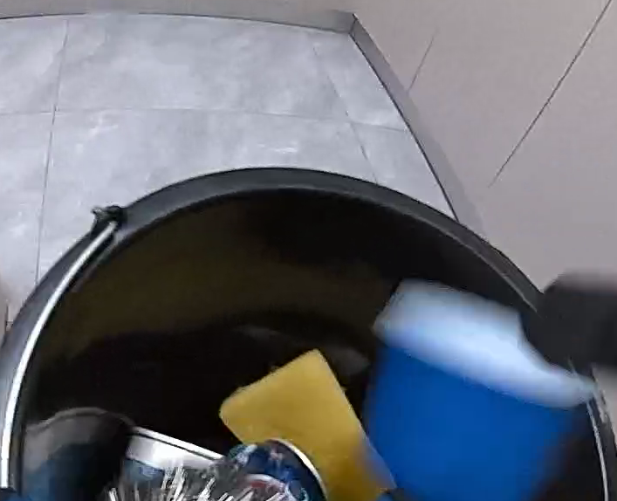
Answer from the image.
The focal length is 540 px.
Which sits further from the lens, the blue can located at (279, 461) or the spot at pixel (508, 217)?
The more distant is the spot at pixel (508, 217).
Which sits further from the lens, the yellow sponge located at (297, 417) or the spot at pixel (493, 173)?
The more distant is the spot at pixel (493, 173).
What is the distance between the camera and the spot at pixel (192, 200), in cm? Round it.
Approximately 20 centimetres.
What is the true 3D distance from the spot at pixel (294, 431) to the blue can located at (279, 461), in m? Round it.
About 0.04 metres.
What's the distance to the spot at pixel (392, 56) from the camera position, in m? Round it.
1.53 metres from the camera.
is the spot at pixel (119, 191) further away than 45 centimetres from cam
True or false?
True
